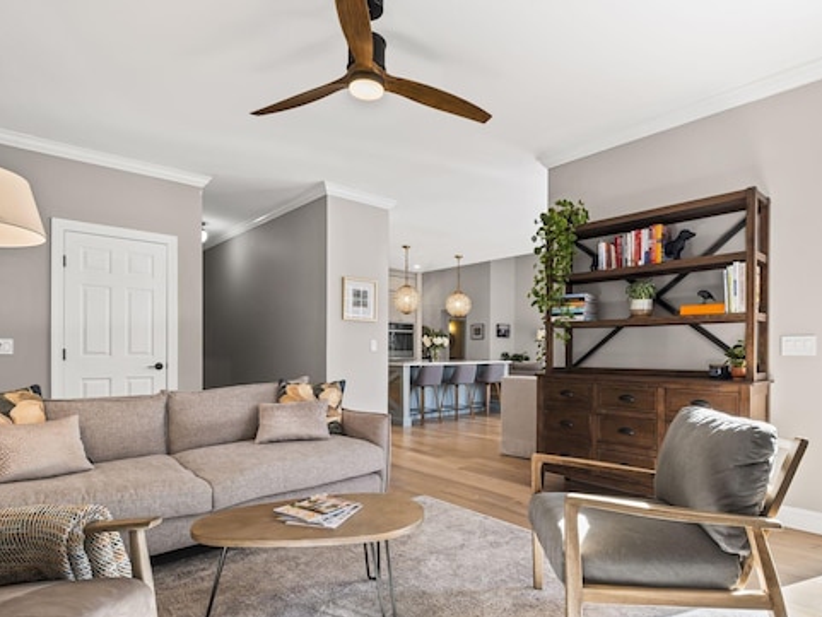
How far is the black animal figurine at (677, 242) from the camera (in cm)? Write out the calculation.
Endpoints: (687, 229), (666, 259)
Real span ≈ 24.4 cm
Apparent span = √((687 - 666)² + (259 - 229)²) = 37 px
Focal length ≈ 530 px
Distance = focal length · real span / apparent span = 530 · 24.4 / 37 = 349.5 cm
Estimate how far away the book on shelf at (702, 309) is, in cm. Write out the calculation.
Endpoints: (678, 310), (725, 308)
Real span ≈ 29.0 cm
Apparent span = √((725 - 678)² + (310 - 308)²) = 47 px
Distance = focal length · real span / apparent span = 530 · 29.0 / 47 = 327.0 cm
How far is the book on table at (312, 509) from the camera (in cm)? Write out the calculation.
Endpoints: (277, 506), (354, 514)
Real span ≈ 29.4 cm
Apparent span = √((354 - 277)² + (514 - 506)²) = 77 px
Distance = focal length · real span / apparent span = 530 · 29.4 / 77 = 202.4 cm
